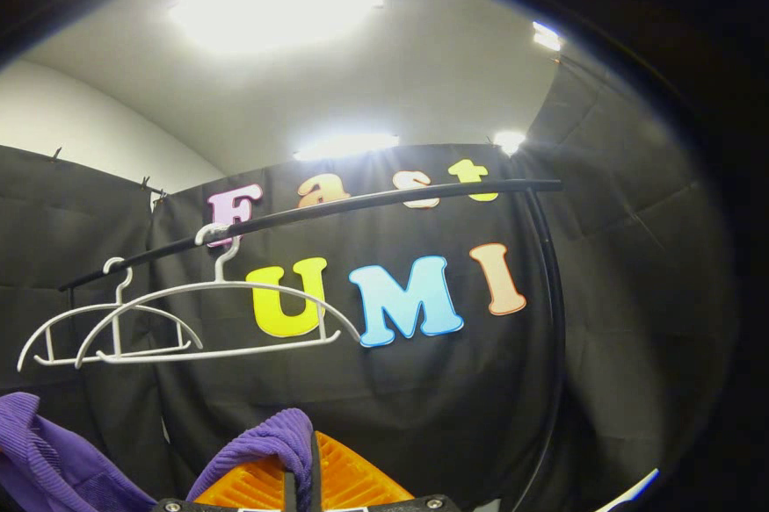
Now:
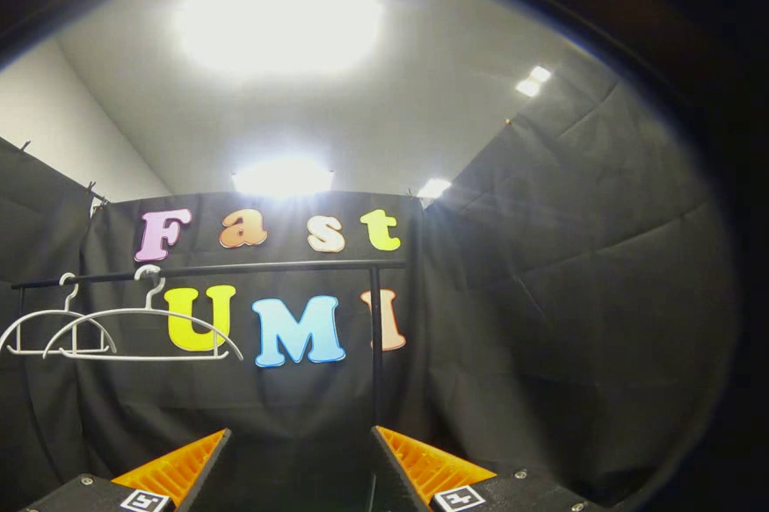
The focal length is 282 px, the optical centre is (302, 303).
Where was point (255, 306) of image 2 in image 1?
[352, 276]
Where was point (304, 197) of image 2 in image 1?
[381, 153]
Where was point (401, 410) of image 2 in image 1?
[522, 384]
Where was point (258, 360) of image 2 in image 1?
[364, 340]
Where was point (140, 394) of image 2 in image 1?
[228, 392]
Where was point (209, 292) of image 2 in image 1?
[296, 267]
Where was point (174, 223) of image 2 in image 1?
[244, 201]
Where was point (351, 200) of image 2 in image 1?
[433, 152]
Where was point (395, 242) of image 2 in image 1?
[492, 192]
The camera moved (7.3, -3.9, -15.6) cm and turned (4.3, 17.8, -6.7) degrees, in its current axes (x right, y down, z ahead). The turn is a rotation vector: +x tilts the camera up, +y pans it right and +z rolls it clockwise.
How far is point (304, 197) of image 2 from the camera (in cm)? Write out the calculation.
In image 1: (381, 153)
Lens distortion: too large to triangulate
Depth by eye ≈ 140.4 cm
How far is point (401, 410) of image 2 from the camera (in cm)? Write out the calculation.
In image 1: (522, 384)
Lens distortion: too large to triangulate
Depth by eye ≈ 106.4 cm
